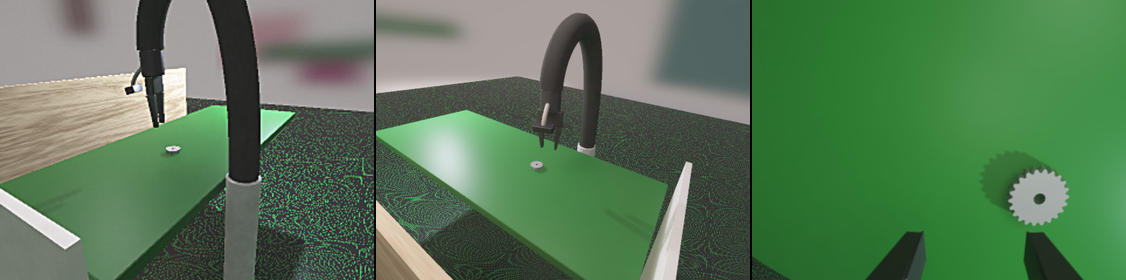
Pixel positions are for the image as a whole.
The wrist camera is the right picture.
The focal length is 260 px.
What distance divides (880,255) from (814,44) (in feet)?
0.715

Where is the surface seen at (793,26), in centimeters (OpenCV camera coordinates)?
(-14.4, -10.9, 21.5)

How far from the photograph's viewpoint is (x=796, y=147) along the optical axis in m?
0.241

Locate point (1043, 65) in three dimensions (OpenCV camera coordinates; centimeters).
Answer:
(8.2, -6.1, 19.4)

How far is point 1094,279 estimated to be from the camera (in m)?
0.232

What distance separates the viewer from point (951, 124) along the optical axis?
216 mm

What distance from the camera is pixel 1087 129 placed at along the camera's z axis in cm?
20.0

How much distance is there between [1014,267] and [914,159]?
0.487 ft

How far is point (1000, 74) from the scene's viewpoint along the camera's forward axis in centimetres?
20.1

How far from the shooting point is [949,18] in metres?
0.197

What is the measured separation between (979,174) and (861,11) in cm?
17.4

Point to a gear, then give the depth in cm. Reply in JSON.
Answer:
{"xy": [1042, 204], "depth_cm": 20.7}

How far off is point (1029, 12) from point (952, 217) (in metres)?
0.190

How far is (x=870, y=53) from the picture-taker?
0.211m

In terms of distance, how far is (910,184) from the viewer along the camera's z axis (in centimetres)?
23.2
